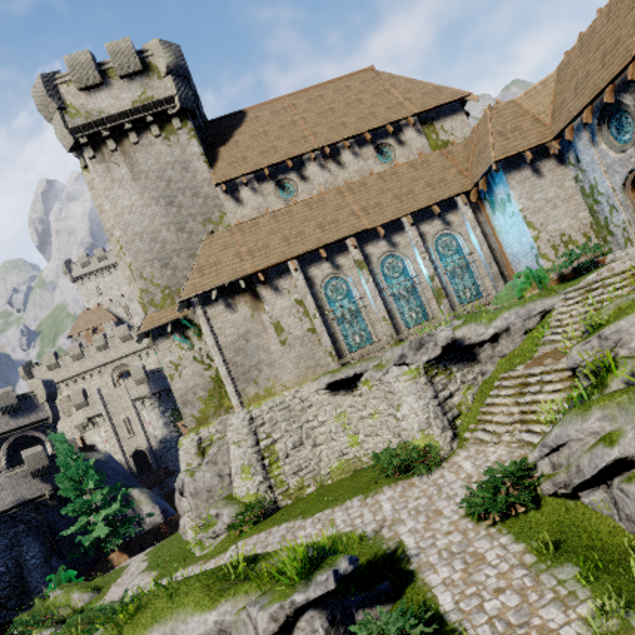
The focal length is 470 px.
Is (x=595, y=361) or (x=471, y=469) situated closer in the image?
(x=595, y=361)

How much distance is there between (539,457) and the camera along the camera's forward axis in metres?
10.3

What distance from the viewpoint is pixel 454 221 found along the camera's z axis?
2363cm

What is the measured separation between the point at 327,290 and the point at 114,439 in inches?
1660

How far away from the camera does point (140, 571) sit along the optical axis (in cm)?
2334

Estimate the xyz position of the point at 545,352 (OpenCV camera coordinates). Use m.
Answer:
(8.12, 1.25, 16.22)

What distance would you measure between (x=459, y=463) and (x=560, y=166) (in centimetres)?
1465

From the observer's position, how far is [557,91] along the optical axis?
69.2 ft

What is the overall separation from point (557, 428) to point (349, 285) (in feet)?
47.7

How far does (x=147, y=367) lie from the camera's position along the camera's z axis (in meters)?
60.7

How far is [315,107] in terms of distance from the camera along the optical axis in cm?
2939

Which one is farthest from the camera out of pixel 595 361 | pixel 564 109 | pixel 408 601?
pixel 564 109

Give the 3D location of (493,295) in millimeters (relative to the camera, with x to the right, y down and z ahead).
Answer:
(8757, -1052, 22968)

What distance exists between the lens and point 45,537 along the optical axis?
3635 centimetres

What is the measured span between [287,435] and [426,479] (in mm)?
8202

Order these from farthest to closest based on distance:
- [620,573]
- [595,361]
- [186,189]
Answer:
[186,189] > [595,361] > [620,573]

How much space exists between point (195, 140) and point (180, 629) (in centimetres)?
2388

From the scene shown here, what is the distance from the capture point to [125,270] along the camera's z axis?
27.1m

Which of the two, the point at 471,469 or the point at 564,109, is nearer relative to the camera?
the point at 471,469

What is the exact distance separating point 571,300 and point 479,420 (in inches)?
227

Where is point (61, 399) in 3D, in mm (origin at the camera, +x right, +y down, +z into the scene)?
(-30732, 10100, 59940)

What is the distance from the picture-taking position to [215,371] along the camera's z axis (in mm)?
25268
